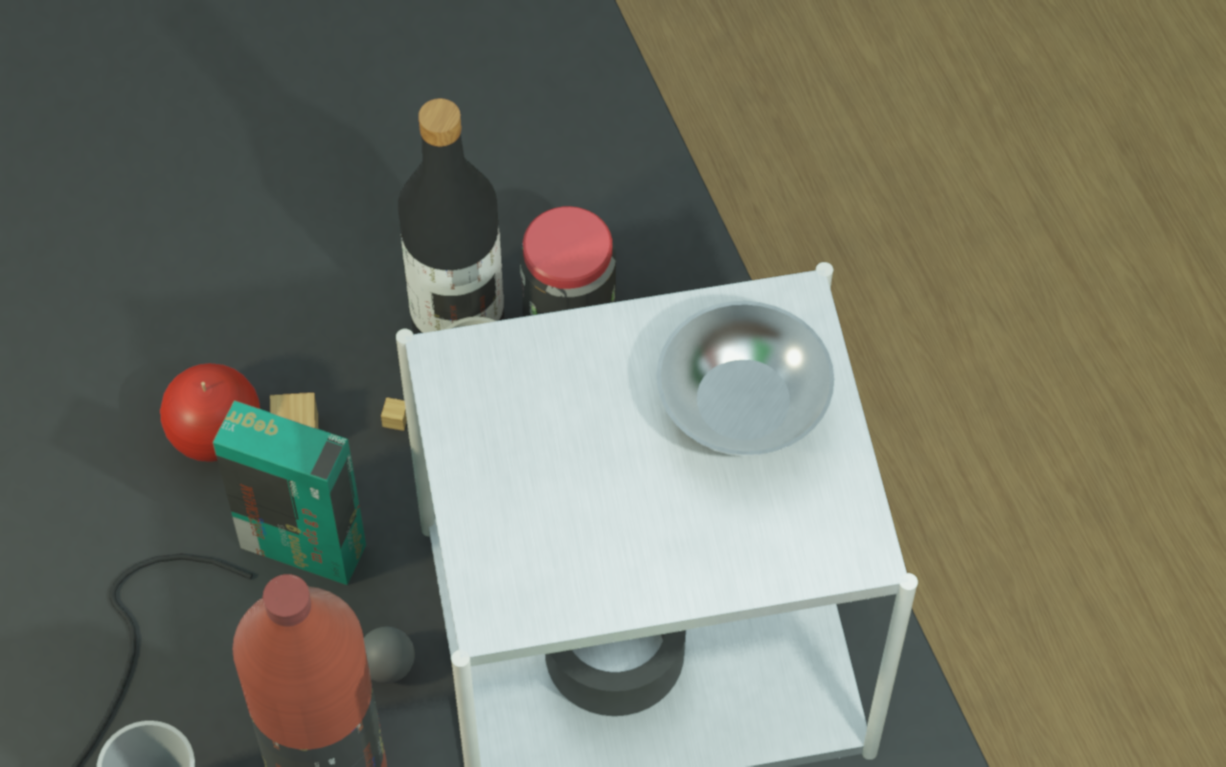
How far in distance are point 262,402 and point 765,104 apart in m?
1.077

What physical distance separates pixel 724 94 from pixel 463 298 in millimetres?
1062

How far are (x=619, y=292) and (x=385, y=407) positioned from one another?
8.80 inches

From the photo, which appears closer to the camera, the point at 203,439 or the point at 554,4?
the point at 203,439

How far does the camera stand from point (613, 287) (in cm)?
215.4

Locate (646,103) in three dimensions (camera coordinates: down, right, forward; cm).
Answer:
(-24.3, 2.9, 231.5)

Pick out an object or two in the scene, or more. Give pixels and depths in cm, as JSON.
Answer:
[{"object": "jar", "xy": [566, 263], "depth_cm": 210.8}, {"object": "ball", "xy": [388, 654], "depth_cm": 201.1}]

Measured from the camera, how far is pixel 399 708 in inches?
80.06

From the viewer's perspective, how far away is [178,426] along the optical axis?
208.8 cm

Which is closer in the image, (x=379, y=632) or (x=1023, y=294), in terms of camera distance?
(x=379, y=632)

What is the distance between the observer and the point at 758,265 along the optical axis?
9.750 feet

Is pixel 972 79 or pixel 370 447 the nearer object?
pixel 370 447

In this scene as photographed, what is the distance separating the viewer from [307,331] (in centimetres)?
220.0

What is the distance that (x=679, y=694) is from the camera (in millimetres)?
2023

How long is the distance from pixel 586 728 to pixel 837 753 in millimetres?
190

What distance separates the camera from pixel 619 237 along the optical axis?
2.246 meters

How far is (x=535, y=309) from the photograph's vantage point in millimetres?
2152

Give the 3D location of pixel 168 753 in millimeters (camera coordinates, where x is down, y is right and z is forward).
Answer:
(271, -327, 1961)
